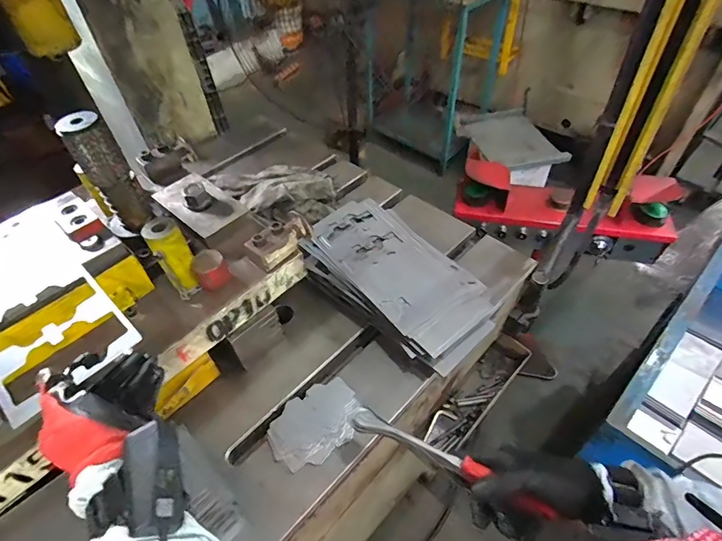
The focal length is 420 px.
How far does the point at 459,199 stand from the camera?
1.207 meters

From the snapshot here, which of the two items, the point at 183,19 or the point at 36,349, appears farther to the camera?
the point at 183,19

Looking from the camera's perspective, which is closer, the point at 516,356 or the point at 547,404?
the point at 516,356

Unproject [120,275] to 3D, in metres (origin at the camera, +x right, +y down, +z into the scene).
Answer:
(-0.297, 0.006, 0.527)

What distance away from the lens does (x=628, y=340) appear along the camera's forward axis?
1867mm

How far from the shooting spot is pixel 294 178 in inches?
32.89

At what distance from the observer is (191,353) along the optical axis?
53.4 centimetres

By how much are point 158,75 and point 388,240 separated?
25.65 inches

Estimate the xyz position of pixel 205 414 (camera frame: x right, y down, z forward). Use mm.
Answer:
(-209, 193, 570)

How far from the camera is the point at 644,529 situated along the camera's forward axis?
0.351m

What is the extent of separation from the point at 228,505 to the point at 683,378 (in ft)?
4.273

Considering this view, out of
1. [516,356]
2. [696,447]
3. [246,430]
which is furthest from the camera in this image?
[696,447]

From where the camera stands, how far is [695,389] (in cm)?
119.0

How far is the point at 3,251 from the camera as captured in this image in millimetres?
504

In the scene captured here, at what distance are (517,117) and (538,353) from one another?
156.2cm

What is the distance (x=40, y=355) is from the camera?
0.416 metres

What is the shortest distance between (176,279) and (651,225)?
1153 mm

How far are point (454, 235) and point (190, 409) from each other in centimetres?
52.1

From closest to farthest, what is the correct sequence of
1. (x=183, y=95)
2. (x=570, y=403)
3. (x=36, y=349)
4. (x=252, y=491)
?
1. (x=36, y=349)
2. (x=252, y=491)
3. (x=183, y=95)
4. (x=570, y=403)

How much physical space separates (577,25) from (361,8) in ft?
4.980

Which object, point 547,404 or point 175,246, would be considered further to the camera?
point 547,404

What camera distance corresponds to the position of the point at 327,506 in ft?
1.828

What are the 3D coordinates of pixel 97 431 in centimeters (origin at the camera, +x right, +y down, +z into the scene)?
(-20.7, 12.6, 33.5)
